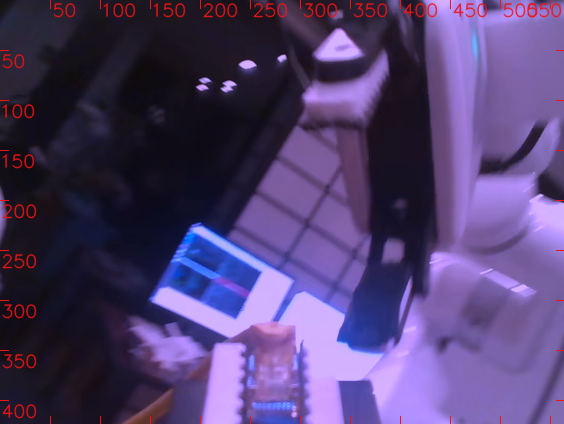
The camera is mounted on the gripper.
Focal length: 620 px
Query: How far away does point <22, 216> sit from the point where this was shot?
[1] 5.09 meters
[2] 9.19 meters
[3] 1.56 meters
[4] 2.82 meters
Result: 4
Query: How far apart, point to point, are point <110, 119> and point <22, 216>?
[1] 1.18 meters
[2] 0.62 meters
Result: 2
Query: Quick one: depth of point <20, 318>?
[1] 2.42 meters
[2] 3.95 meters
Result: 1
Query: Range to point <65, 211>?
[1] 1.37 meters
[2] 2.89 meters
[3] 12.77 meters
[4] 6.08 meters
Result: 2
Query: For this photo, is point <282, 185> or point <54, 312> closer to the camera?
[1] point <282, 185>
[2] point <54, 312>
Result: 2
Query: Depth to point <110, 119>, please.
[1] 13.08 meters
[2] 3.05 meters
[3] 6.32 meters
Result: 2
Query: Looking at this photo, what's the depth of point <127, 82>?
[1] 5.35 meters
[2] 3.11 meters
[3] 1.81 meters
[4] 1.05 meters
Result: 2
